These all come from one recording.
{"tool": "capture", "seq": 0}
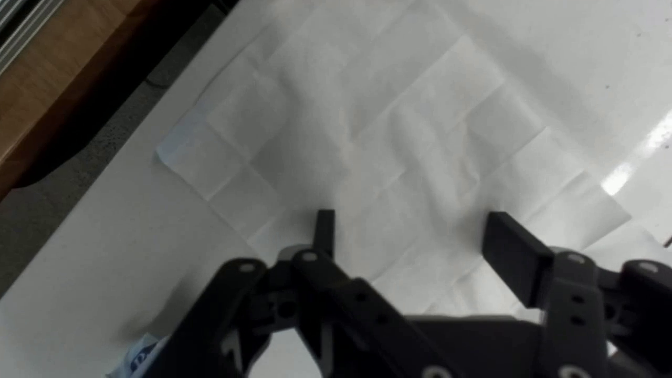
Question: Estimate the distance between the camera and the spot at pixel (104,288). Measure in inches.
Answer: Approx. 6.9 inches

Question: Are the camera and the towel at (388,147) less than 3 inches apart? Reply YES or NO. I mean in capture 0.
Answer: NO

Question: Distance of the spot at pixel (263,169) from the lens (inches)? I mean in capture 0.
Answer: Approx. 6.6 inches

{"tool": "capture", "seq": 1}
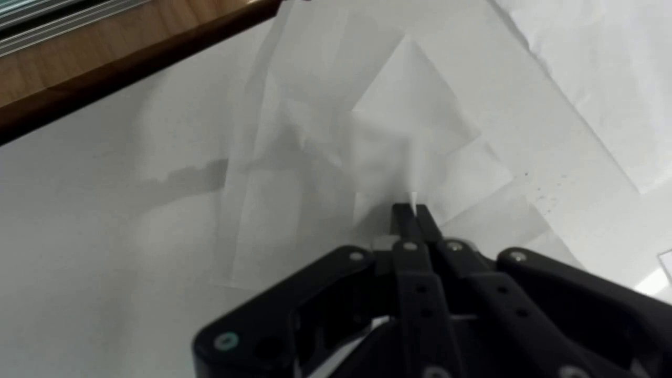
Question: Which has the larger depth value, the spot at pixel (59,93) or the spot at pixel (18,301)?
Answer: The spot at pixel (59,93)

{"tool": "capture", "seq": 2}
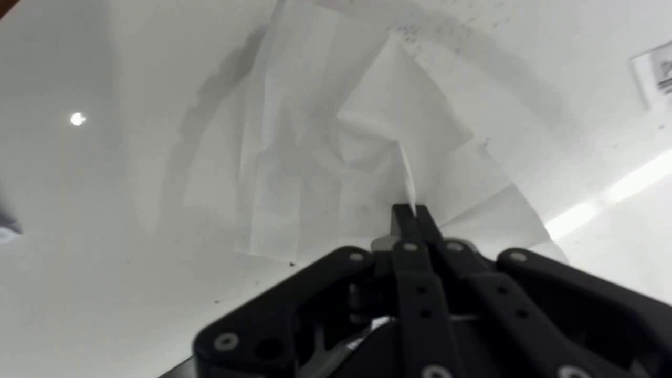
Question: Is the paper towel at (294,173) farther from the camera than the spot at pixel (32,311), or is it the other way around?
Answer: The spot at pixel (32,311)

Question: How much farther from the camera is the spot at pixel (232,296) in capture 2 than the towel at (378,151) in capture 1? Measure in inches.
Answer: 1.5 inches

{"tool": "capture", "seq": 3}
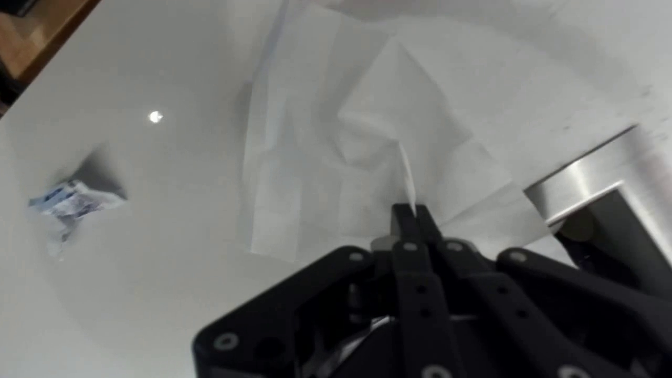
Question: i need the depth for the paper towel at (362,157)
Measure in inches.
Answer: Approx. 6.8 inches

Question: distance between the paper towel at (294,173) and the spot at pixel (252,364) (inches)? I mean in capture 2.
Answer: Approx. 4.4 inches

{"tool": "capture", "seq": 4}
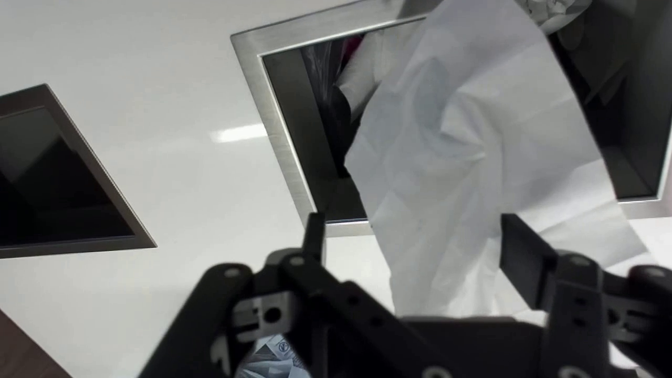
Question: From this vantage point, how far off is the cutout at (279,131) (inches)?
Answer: Approx. 12.1 inches

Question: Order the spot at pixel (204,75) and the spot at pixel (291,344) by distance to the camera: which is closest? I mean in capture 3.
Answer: The spot at pixel (291,344)

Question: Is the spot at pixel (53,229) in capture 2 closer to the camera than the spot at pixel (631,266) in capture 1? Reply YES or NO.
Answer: NO

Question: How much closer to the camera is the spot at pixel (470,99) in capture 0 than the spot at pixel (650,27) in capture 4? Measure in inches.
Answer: 3.4 inches

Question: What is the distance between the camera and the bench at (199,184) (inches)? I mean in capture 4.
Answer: Approx. 14.3 inches

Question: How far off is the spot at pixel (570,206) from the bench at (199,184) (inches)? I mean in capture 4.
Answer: Approx. 12.1 inches

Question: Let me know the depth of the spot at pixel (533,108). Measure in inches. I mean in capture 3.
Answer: Approx. 6.3 inches

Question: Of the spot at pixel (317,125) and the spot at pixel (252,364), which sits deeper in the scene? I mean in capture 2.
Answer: The spot at pixel (317,125)

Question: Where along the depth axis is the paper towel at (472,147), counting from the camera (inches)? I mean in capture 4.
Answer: Approx. 6.1 inches

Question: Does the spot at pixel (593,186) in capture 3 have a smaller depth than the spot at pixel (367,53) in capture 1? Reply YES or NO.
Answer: YES

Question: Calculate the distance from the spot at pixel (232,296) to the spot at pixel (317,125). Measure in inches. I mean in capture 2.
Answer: Approx. 4.1 inches

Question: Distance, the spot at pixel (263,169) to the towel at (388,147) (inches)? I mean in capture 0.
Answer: Approx. 2.2 inches

